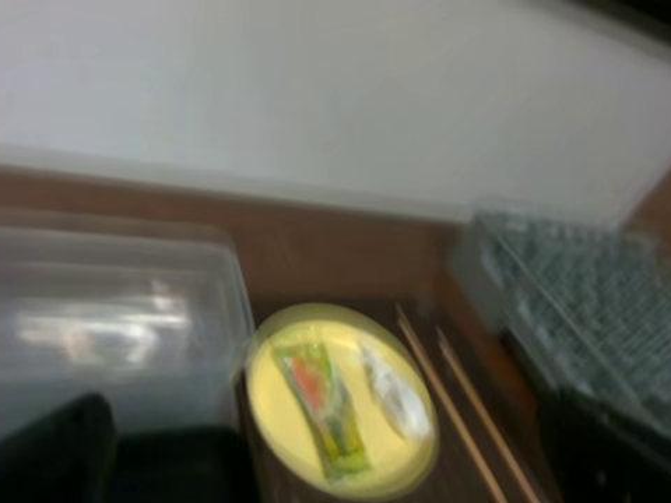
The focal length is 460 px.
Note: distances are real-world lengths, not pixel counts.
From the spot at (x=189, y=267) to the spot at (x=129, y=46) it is 258 mm.
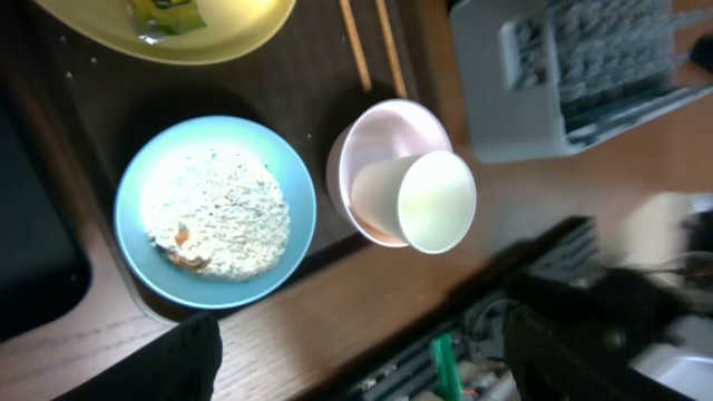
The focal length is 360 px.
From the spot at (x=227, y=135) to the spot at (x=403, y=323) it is 252 mm.
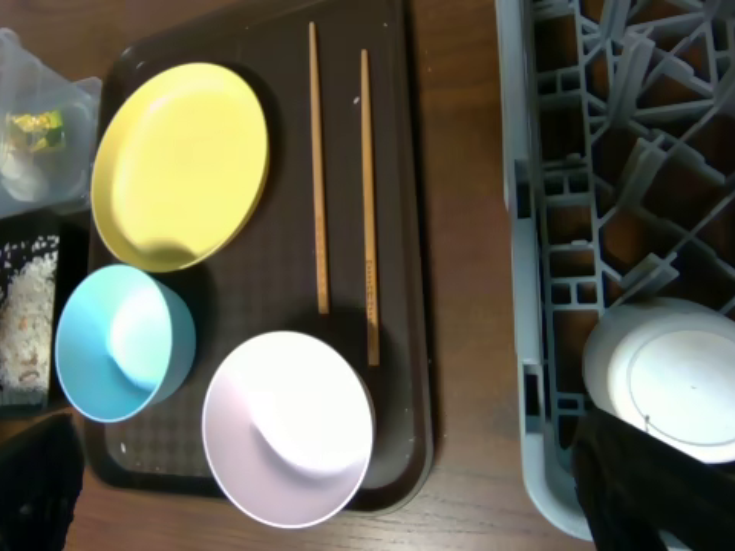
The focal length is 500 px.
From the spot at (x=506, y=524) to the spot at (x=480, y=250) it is 168 mm.
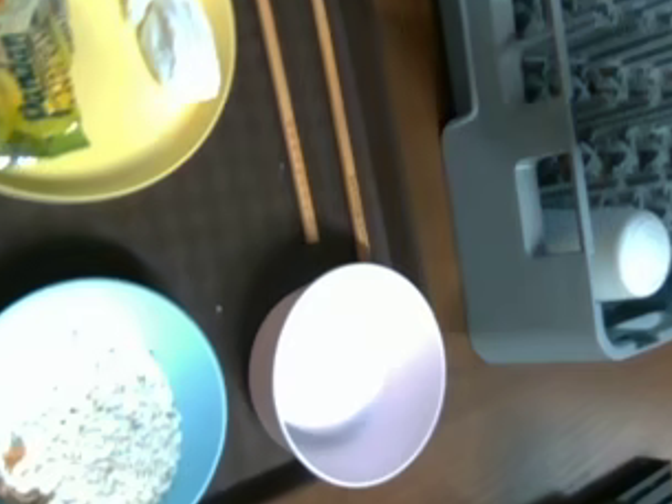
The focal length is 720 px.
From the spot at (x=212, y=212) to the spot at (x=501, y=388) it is 260 mm.
